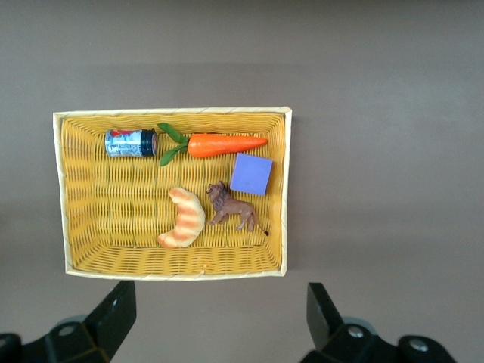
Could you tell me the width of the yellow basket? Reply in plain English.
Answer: Roughly 38 cm.
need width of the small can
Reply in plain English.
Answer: It measures about 4 cm.
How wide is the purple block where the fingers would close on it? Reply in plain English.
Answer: roughly 6 cm
